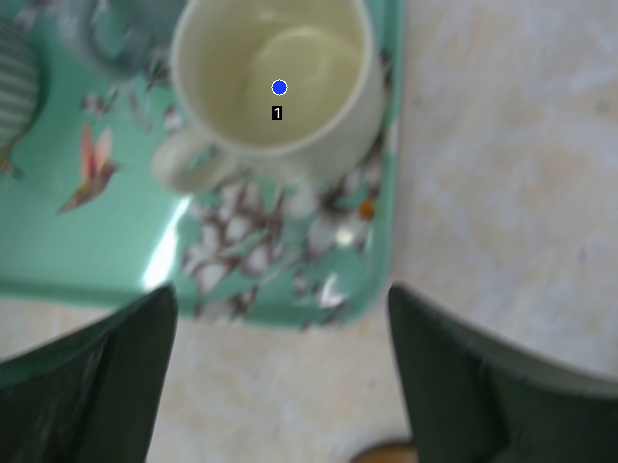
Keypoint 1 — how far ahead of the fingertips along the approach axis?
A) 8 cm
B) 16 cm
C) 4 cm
B)
